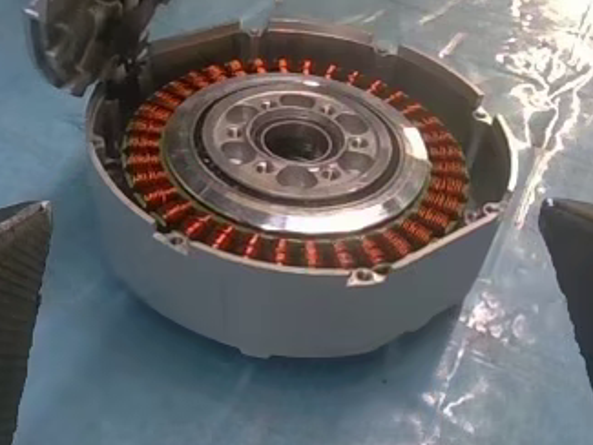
Q1. As seen in the photo, which lies farther from the camera: the point at x=559, y=247 or the point at x=128, y=274?
A1. the point at x=128, y=274

Q2. What distance separates the point at x=497, y=267 from the point at x=415, y=411, in centimeters? Don't use digits.
A2. five centimetres

Q3. What's the camera's distance to the point at x=221, y=374, in centimeters? Don't use digits.
A3. fifteen centimetres

